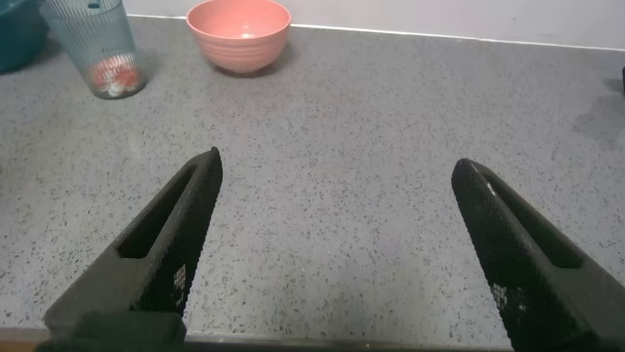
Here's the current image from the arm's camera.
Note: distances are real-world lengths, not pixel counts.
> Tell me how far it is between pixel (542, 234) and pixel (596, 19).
76.6 cm
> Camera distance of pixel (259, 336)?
23.7 cm
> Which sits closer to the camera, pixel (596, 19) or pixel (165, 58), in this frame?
pixel (165, 58)
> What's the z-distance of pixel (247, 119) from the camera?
41.1 cm
